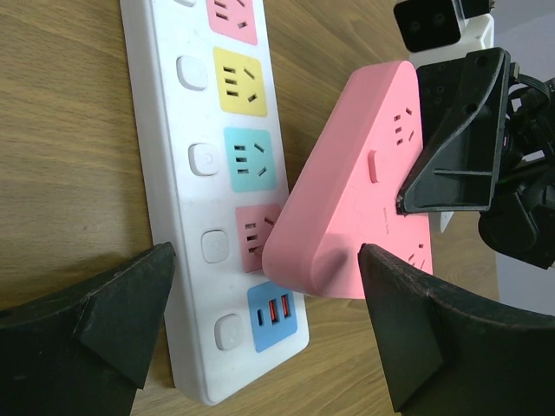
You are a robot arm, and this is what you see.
1. To reach the pink adapter, which way would the power strip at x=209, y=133 need to slide across the image, right or left?
right
2. Which side is the pink adapter on compared to the pink socket block at x=230, y=16 in the image, right or left?
right
